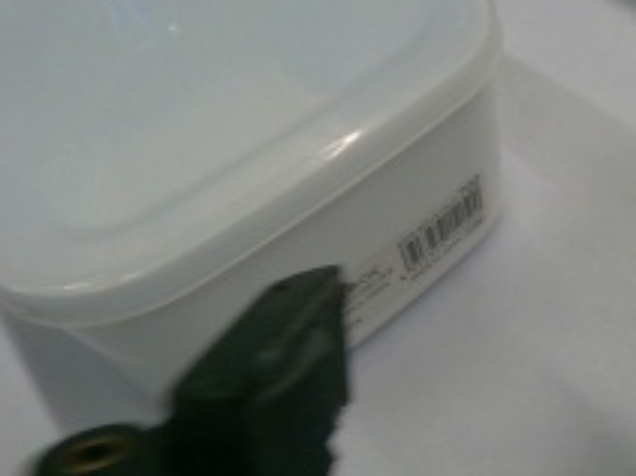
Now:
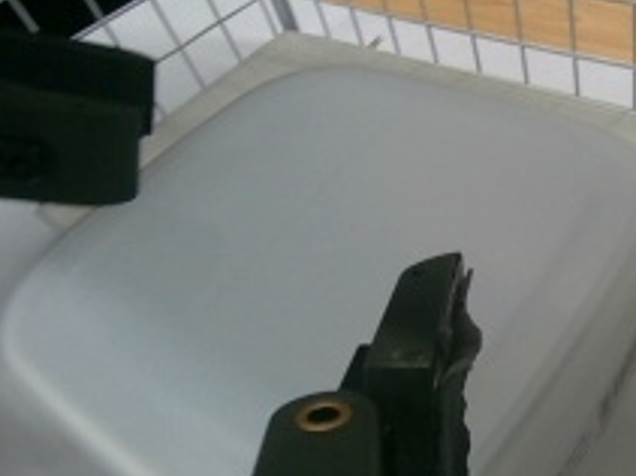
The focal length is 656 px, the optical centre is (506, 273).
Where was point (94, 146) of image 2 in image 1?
moved
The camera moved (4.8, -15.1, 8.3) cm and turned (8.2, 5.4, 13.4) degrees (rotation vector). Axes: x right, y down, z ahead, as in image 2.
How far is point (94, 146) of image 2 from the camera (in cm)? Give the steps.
In image 1: it moved, so can't triangulate
Depth by eye ≈ 13.5 cm
